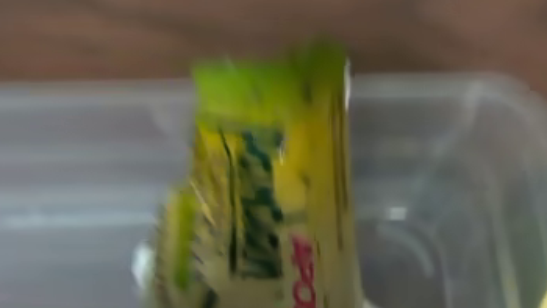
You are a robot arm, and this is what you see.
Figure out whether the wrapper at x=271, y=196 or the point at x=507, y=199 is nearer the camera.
The wrapper at x=271, y=196

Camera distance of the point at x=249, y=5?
~292 mm

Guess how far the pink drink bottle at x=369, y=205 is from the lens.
No pink drink bottle visible

